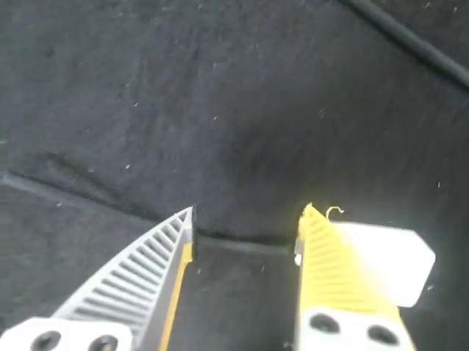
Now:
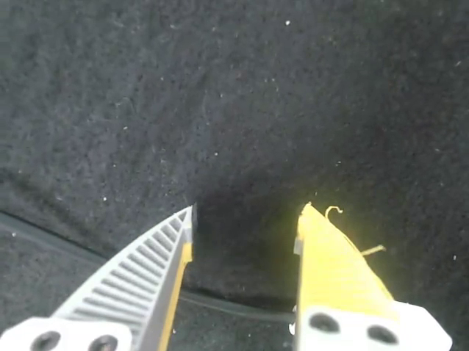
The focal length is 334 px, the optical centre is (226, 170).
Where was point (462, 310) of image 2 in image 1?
[451, 232]
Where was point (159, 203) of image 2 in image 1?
[173, 165]
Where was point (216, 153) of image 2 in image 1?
[215, 117]
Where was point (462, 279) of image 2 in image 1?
[448, 204]
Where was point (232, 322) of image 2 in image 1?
[248, 259]
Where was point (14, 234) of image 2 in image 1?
[59, 205]
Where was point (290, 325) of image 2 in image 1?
[297, 257]
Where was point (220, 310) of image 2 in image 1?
[236, 250]
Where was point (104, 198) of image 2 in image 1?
[127, 166]
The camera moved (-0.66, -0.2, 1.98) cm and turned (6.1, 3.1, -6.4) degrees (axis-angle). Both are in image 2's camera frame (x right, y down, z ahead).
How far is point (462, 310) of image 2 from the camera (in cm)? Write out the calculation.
Same point in image 1: (451, 232)
Lens distortion: small
With the camera's turn undone = (451, 232) rotated by (-6.1, -3.1, 6.4) degrees = (422, 291)
Parallax in x = 422 - 462 = -40 px
Pixels from centre = 422 - 226 = 196 px
Depth = (focal length × move right - pixels from centre × move ahead) / parallax = (334 × (-0.66) - 196 × 1.98) / (-40) = (-220.44 - 388.08) / (-40) = -608.52 / (-40) = 15.2 cm
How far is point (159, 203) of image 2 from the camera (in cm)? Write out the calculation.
Same point in image 1: (173, 165)
Lens distortion: small
With the camera's turn undone = (173, 165) rotated by (-6.1, -3.1, 6.4) degrees = (153, 194)
Parallax in y = 194 - 203 = -9 px, too small to triangulate
Estimated depth ≈ 12.6 cm
